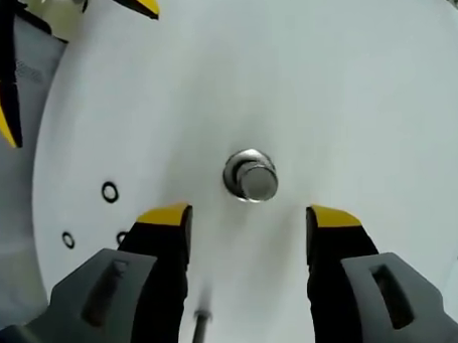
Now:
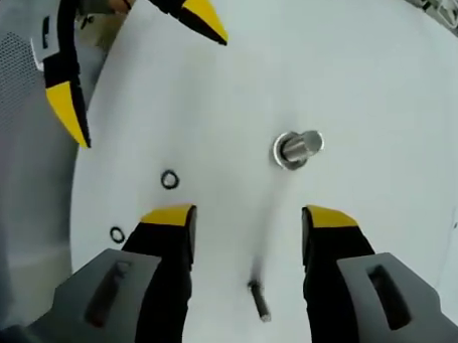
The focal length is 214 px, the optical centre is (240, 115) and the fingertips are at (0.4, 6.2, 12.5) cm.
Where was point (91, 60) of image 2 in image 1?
[49, 56]
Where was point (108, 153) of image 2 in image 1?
[58, 156]
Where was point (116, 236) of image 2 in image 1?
[68, 241]
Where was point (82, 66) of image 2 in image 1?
[25, 64]
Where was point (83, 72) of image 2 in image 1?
[32, 70]
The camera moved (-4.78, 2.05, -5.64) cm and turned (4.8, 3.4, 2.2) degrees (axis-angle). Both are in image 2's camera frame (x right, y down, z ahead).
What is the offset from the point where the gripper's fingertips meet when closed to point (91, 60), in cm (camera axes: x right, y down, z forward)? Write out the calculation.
Same point in image 1: (49, 56)
Lens distortion: too large to triangulate
Estimated depth ≈ 21.4 cm
Right of the camera ≈ -18.7 cm
Down from the camera ≈ -6.8 cm
From the fingertips = (right, down, depth) − fingertips = (-18.7, -6.8, 21.4) − (0.4, 6.2, 12.5) = (-19.1, -13.0, 8.9) cm
Between the fingers? no
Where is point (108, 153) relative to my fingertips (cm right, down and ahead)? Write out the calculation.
Same point in image 1: (58, 156)
Lens distortion: too large to triangulate
Estimated depth ≈ 19.5 cm
Right of the camera ≈ -14.1 cm
Down from the camera ≈ 4.1 cm
From the fingertips = (right, down, depth) − fingertips = (-14.1, 4.1, 19.5) − (0.4, 6.2, 12.5) = (-14.5, -2.1, 7.0) cm
Between the fingers? no
